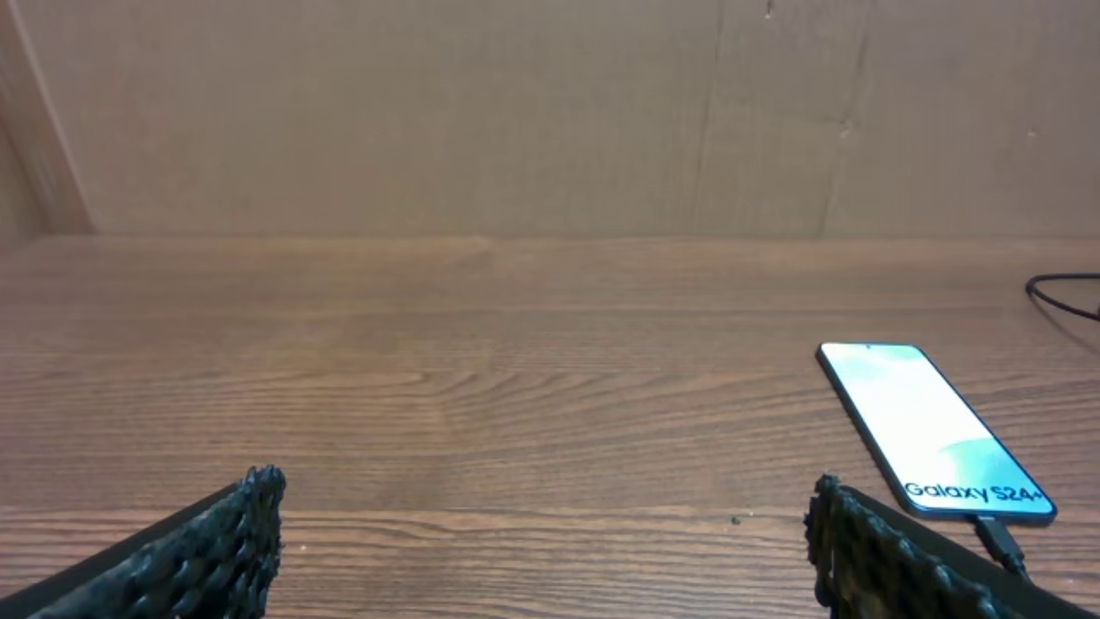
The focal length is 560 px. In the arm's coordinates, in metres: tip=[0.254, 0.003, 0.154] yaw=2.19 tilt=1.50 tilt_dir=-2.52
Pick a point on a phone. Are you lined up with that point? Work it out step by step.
Phone: pixel (956, 478)
Going straight down, the gripper lands: below the image
Gap right in the image ≈ 0.228 m
Gap up in the image ≈ 0.155 m
Image right, in the arm's axes = (cos(yaw), sin(yaw)) = (cos(2.19), sin(2.19)) = (-0.580, 0.814)
Image up, in the arm's axes = (-sin(yaw), cos(yaw)) = (-0.814, -0.580)
Move = gap right × image right + gap up × image up = 0.228 × (-0.580, 0.814) + 0.155 × (-0.814, -0.580) = (-0.258, 0.096) m
New position = tip + move = (0.254, 0.003) + (-0.258, 0.096) = (-0.004, 0.099) m
Distance to move = √((-0.258)² + 0.096²) = 0.275 m
Lined up (within 0.02 m)? 0.275 ≥ 0.02, so no
